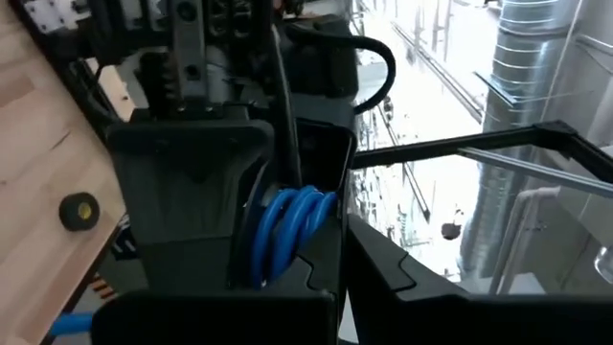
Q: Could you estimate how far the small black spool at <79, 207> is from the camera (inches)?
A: Roughly 24 in from the viewpoint.
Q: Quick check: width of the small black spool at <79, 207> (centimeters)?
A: That'd be about 8 cm.
